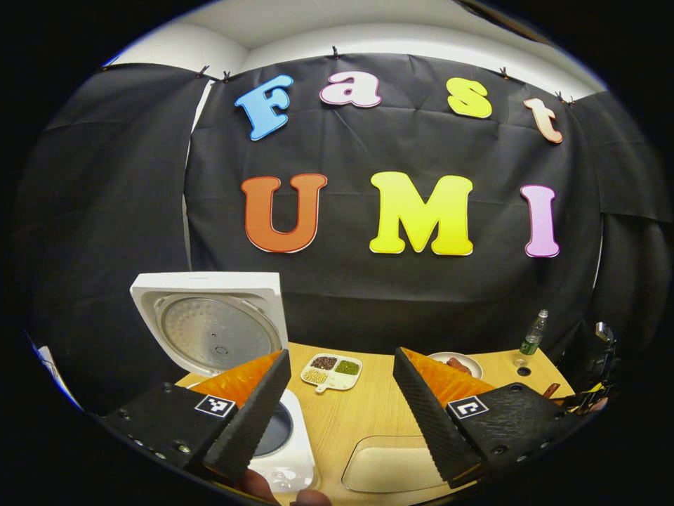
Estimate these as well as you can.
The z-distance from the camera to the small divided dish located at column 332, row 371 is 54.5 cm.
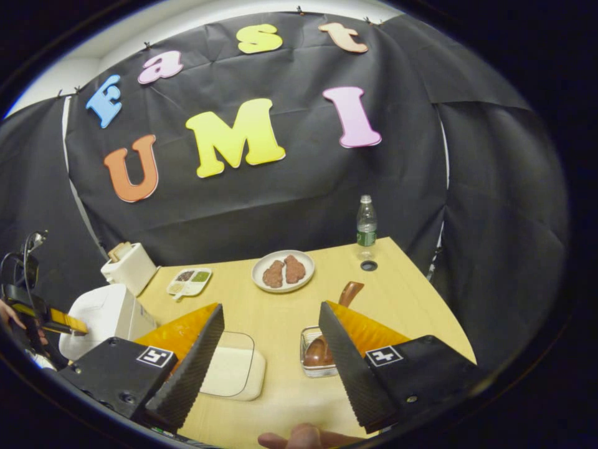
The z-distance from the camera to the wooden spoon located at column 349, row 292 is 30.7 cm.
